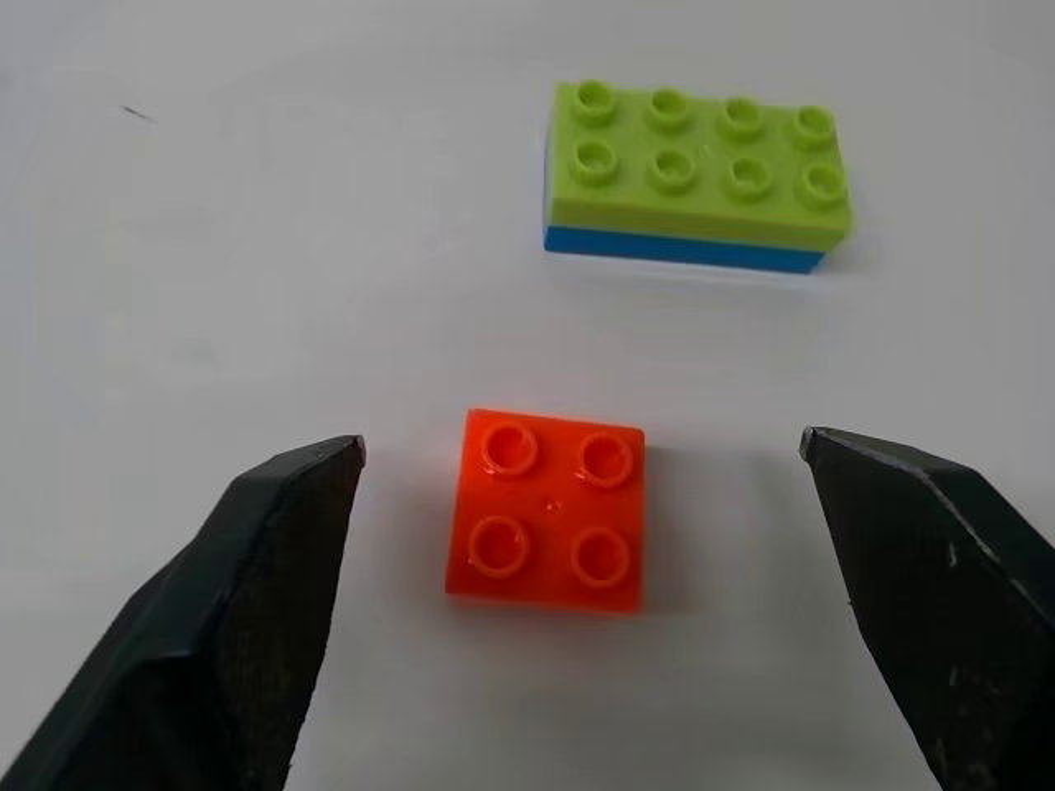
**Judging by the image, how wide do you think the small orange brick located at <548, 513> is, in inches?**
around 1.1 inches

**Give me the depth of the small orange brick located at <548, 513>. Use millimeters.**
around 97 millimeters

